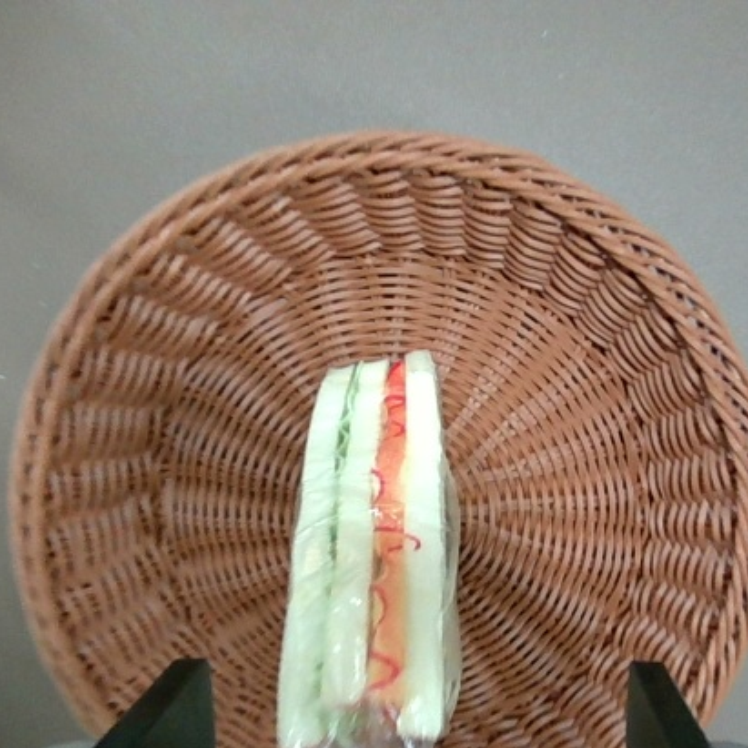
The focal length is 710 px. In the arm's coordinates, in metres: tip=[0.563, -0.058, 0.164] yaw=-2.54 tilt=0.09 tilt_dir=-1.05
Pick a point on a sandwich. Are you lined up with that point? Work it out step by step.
Sandwich: pixel (368, 565)
Where the gripper would land: (437, 597)
Offset right in the picture: about -0.021 m
Offset up in the picture: about 0.010 m
Picture right, in the arm's axes = (cos(yaw), sin(yaw)) = (cos(-2.54), sin(-2.54)) = (-0.824, -0.566)
Picture up, in the arm's axes = (-sin(yaw), cos(yaw)) = (0.566, -0.824)
Move = offset right * picture right + offset up * picture up = -0.021 * (-0.824, -0.566) + 0.010 * (0.566, -0.824) = (0.023, 0.004) m
Target = tip + move = (0.563, -0.058) + (0.023, 0.004) = (0.586, -0.054) m
Distance to move = sqrt(0.023^2 + 0.004^2) = 0.023 m
Lined up (within 0.02 m)? 0.023 >= 0.02, so no
